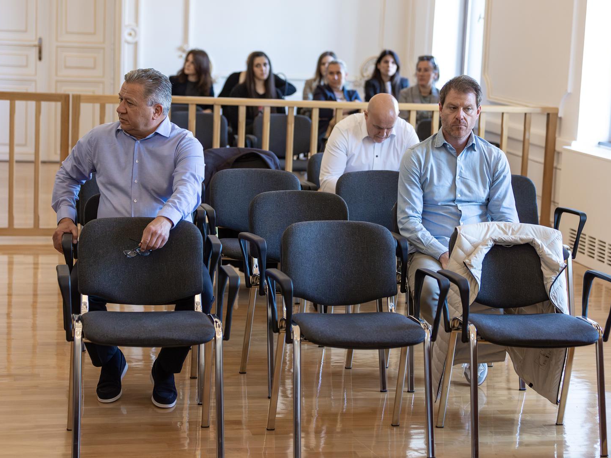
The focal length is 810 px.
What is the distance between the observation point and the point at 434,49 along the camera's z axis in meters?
9.07

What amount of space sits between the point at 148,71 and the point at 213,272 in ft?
3.42

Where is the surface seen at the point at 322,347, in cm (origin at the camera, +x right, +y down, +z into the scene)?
(8, 58, 399)

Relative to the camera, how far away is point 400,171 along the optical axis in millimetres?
3539

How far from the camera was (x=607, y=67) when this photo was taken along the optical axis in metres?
5.94

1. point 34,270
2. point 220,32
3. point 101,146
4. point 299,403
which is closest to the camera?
point 299,403

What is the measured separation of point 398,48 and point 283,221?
6423 mm

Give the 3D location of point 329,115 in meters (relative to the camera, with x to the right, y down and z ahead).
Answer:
(0.22, -1.03, 7.40)

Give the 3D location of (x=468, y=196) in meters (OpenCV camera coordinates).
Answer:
(0.71, -0.14, 3.51)

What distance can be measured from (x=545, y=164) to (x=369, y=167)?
227 centimetres

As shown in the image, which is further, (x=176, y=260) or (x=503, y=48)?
(x=503, y=48)

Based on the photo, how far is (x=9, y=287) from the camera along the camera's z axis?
15.5ft

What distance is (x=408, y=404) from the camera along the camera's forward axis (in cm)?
333

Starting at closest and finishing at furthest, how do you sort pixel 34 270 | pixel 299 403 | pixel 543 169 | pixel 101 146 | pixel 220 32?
pixel 299 403
pixel 101 146
pixel 34 270
pixel 543 169
pixel 220 32

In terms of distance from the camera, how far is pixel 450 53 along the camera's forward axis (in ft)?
29.8

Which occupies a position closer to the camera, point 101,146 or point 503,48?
point 101,146

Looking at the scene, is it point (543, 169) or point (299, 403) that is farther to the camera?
point (543, 169)

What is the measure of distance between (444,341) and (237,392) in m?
0.88

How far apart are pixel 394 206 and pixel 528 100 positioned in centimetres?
350

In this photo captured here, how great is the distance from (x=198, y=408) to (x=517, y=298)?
132 centimetres

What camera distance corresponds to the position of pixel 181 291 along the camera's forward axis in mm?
2970

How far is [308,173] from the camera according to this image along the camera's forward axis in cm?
511

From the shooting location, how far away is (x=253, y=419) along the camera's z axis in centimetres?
311
